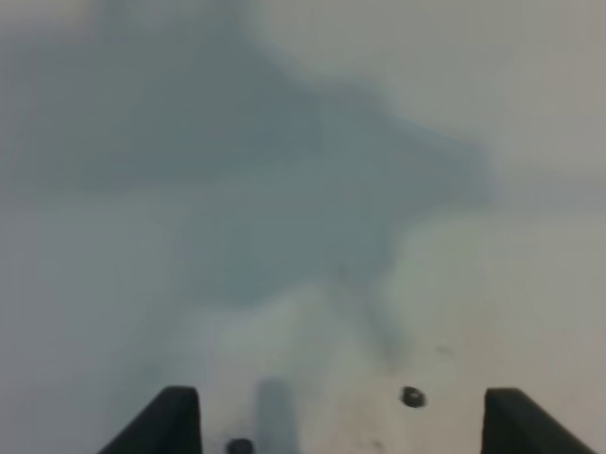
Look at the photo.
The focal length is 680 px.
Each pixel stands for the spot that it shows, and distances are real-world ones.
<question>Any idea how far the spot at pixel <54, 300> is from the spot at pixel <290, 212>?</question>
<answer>84 mm</answer>
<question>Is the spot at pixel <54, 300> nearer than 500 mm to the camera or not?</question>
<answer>Yes</answer>
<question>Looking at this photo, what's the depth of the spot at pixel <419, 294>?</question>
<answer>243 mm</answer>
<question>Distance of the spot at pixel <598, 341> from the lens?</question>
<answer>242 mm</answer>
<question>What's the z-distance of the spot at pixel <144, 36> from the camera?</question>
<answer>247 mm</answer>
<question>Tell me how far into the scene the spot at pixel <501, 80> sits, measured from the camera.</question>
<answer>257 mm</answer>
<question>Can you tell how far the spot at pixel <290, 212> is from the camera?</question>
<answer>242 mm</answer>
